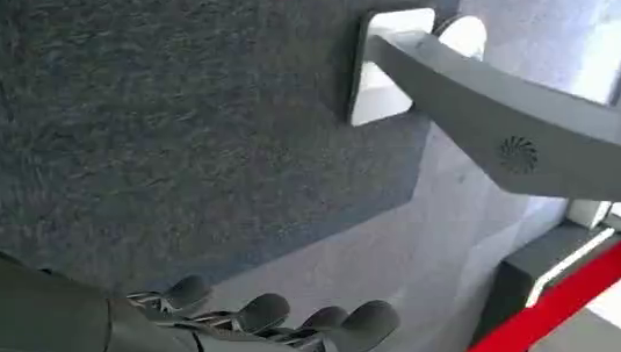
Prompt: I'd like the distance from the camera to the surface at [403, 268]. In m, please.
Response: Roughly 2.22 m.

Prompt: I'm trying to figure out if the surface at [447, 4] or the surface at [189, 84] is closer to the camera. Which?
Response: The surface at [189, 84].

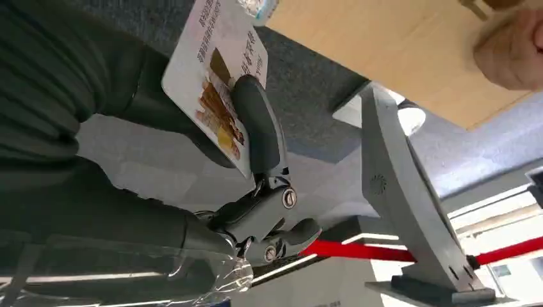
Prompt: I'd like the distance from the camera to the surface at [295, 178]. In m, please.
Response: Roughly 2.20 m.

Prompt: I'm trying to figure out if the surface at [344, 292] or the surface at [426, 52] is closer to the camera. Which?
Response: The surface at [426, 52].

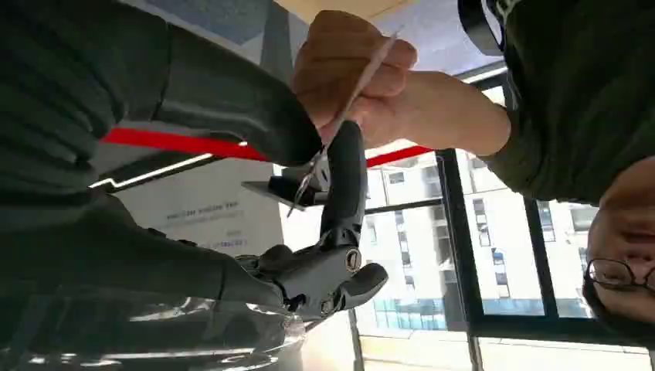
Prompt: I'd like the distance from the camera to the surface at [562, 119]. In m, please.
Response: Roughly 0.56 m.

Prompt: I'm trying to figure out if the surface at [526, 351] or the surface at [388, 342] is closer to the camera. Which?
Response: The surface at [526, 351].

